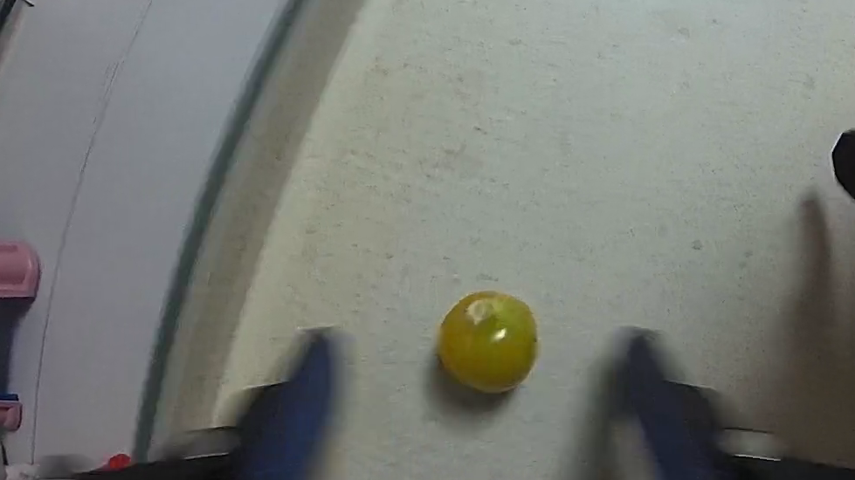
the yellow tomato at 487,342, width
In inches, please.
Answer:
About 0.9 inches
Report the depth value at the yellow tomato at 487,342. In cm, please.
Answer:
About 11.0 centimetres
